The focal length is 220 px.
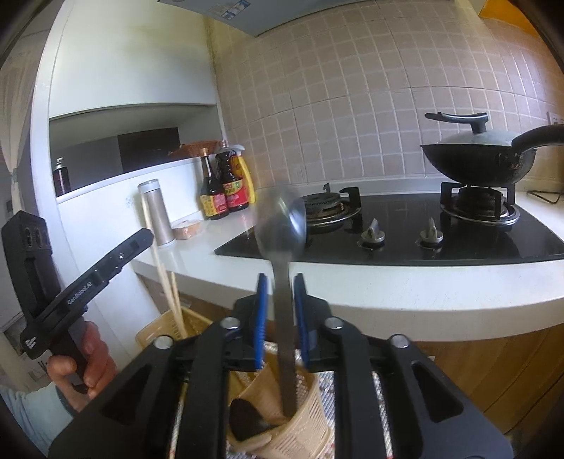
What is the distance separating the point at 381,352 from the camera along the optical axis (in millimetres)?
64

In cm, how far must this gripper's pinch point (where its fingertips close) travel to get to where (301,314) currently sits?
4.4

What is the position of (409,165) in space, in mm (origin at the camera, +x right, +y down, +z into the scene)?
(436, -217, 623)

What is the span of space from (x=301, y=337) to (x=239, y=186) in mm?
811

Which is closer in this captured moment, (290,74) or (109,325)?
(109,325)

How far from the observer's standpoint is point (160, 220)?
0.567 metres

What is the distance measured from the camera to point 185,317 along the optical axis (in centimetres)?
21.3

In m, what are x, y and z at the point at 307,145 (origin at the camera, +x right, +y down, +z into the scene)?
(0.099, -0.321, 0.781)

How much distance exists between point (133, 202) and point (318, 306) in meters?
0.701

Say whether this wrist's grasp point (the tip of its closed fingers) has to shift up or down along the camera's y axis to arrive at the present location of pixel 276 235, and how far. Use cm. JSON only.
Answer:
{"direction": "up", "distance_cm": 3.3}

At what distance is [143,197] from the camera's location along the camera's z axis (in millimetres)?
535

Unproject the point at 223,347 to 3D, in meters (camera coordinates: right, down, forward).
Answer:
(-0.020, 0.041, 0.066)

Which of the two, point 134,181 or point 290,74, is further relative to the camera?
point 290,74

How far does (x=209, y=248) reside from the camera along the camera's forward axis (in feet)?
1.608

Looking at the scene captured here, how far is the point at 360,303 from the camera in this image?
21.8cm

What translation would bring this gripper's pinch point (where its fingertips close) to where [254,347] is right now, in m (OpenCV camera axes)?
(-0.011, 0.006, -0.059)

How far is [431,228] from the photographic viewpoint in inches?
10.70

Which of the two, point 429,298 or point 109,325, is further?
point 109,325

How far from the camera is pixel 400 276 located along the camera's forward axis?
0.788ft

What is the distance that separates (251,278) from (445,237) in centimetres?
32.7

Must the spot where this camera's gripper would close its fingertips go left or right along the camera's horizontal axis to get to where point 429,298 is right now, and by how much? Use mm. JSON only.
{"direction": "right", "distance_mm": 161}

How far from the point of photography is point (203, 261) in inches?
16.81

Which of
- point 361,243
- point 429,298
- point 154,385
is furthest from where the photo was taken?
point 361,243

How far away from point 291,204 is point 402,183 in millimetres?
662

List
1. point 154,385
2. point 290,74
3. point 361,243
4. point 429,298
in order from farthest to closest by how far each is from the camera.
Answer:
point 290,74, point 361,243, point 429,298, point 154,385

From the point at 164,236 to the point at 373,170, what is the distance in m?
0.718

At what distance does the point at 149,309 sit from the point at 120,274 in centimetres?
16.3
